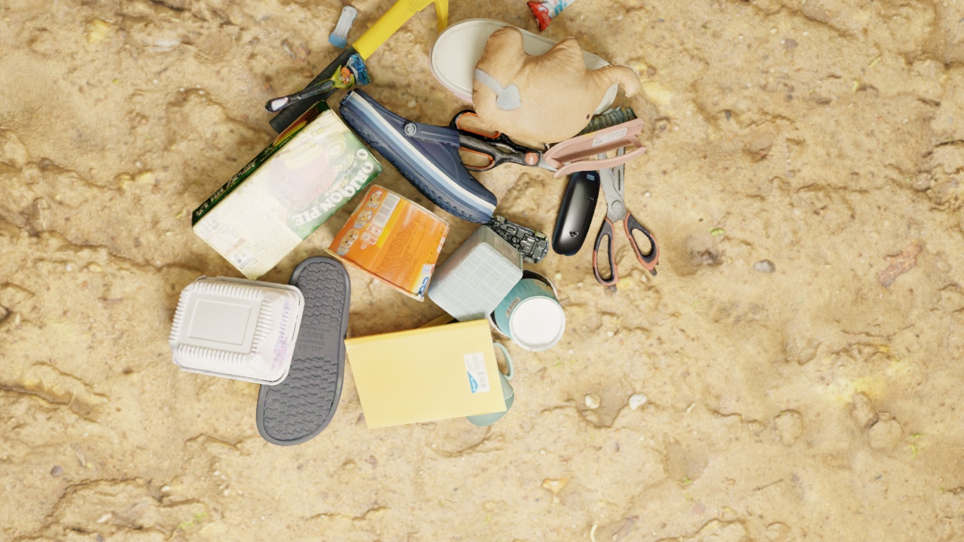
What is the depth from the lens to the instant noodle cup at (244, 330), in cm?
92.4
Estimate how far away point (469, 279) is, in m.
0.929
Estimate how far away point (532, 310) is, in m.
0.940
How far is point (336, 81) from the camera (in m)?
0.893
